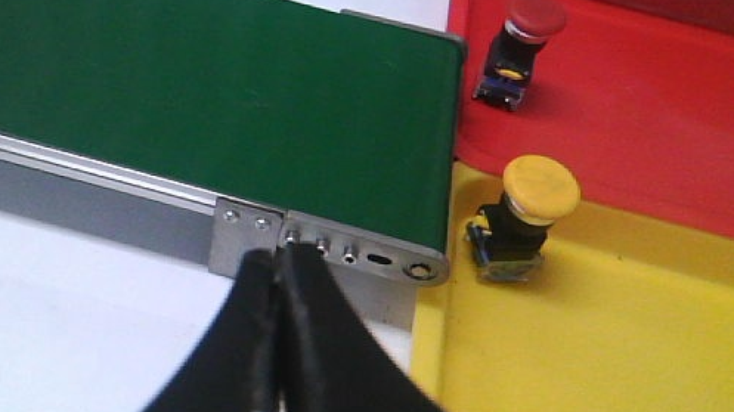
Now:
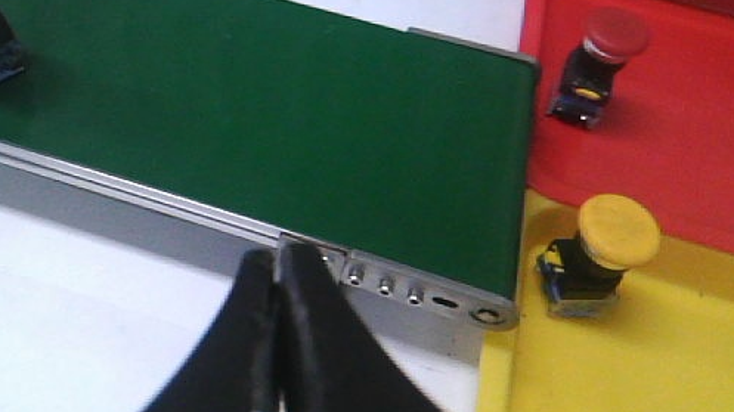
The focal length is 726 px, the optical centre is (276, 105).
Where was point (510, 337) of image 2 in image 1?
[442, 295]
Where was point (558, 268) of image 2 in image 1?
[486, 230]
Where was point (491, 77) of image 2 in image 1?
[420, 54]
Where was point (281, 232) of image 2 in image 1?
[217, 197]
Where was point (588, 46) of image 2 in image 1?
[510, 28]
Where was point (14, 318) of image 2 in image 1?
out of view
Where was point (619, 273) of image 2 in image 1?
[543, 230]
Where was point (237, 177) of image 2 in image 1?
[174, 146]
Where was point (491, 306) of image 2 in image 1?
[423, 259]
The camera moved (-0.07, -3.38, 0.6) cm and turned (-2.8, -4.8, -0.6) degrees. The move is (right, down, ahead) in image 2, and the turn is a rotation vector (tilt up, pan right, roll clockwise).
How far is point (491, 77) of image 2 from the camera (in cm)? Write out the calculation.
Same point in image 1: (420, 54)
Lens distortion: small
Corrected for the turn = (420, 54) rotated by (2.8, 4.8, 0.6) degrees = (486, 19)
Shift in y = 19 - 77 = -58 px
Pixels from centre = 19 - 105 = -86 px
Depth = (focal length · move down - pixels from centre · move ahead) / shift = (726 · (-3.38) - (-86) · 0.6) / (-58) = (-2453.88 - (-51.6)) / (-58) = -2402.28 / (-58) = 41.4 cm
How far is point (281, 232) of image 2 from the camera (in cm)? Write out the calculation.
Same point in image 1: (217, 197)
Lens distortion: small
Corrected for the turn = (217, 197) rotated by (2.8, 4.8, 0.6) degrees = (277, 161)
Shift in y = 161 - 232 = -71 px
Pixels from centre = 161 - 105 = 56 px
Depth = (focal length · move down - pixels from centre · move ahead) / shift = (726 · (-3.38) - 56 · 0.6) / (-71) = (-2453.88 - 33.6) / (-71) = -2487.48 / (-71) = 35.0 cm
